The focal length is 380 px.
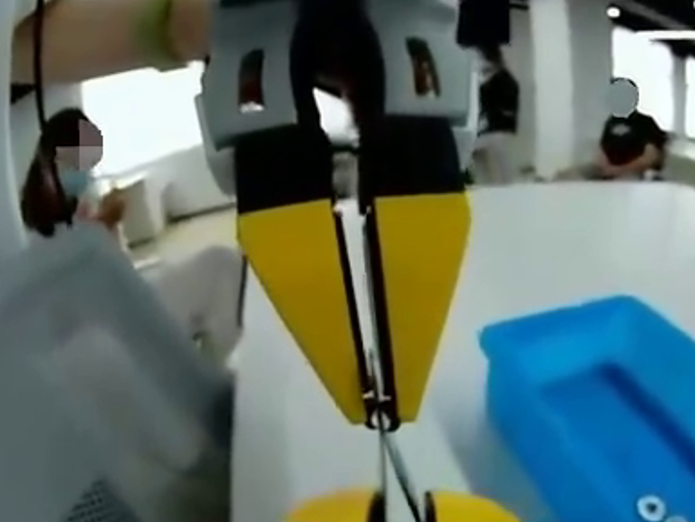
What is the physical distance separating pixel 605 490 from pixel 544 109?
4261 mm

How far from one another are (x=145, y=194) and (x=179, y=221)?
72.0cm

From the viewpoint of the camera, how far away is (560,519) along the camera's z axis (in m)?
0.12

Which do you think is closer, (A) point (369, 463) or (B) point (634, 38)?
(A) point (369, 463)

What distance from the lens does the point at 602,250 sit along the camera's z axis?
40.2 centimetres

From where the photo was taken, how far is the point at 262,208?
8.1 cm

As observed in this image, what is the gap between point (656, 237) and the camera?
0.43 m

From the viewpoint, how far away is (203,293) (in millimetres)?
1044

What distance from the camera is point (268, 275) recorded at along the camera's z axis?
0.08 metres

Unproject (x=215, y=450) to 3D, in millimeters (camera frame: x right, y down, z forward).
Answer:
(-88, 117, 212)

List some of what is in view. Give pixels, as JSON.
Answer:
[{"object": "tweezers", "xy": [387, 466]}]

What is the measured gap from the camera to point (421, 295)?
0.254ft

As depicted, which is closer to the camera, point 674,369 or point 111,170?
point 674,369

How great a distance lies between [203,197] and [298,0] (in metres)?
4.32

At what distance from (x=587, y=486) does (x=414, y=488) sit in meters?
0.09

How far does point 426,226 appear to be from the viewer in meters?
0.08

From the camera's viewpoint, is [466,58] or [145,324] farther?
[145,324]

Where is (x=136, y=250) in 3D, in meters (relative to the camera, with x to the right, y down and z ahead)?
(-2.062, -0.153, 3.322)
